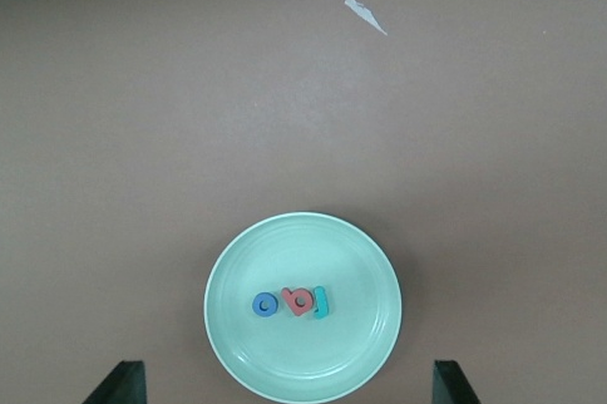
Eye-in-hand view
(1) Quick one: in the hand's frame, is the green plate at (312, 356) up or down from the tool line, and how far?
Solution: down: 5.8 inches
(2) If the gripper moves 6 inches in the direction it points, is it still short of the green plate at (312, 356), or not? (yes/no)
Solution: yes
